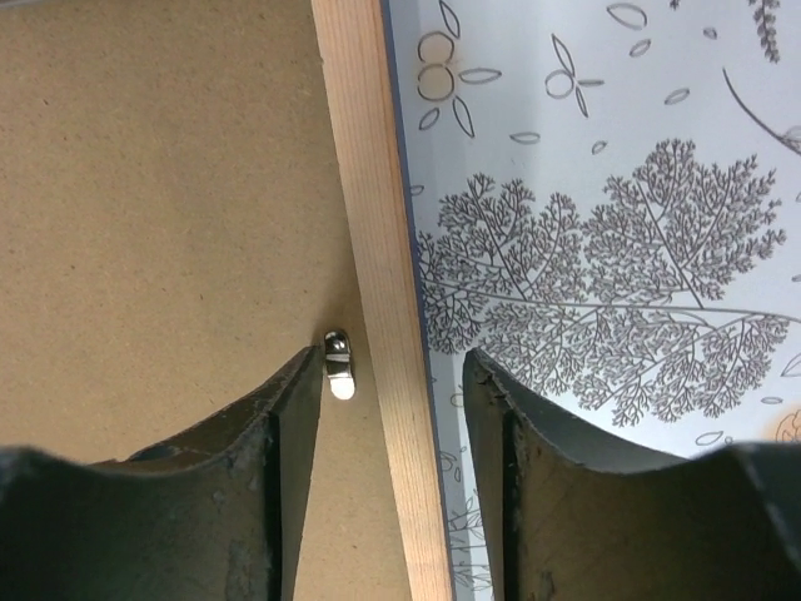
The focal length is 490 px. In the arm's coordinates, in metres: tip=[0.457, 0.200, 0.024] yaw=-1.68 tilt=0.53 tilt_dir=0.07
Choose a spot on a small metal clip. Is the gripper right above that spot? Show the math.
Small metal clip: pixel (338, 344)
Going straight down, the gripper lands at: (391, 360)
Gap right in the picture ≈ -0.016 m
Gap up in the picture ≈ 0.002 m
Picture right, in the arm's axes = (cos(yaw), sin(yaw)) = (cos(-1.68), sin(-1.68)) = (-0.109, -0.994)
Picture up, in the arm's axes = (-sin(yaw), cos(yaw)) = (0.994, -0.109)
Move = gap right · picture right + gap up · picture up = -0.016 · (-0.109, -0.994) + 0.002 · (0.994, -0.109) = (0.004, 0.016) m
New position = tip + move = (0.457, 0.200) + (0.004, 0.016) = (0.461, 0.216) m
Length of the move = √(0.004² + 0.016²) = 0.016 m
Lined up (within 0.02 m)? 0.016 < 0.02, so yes
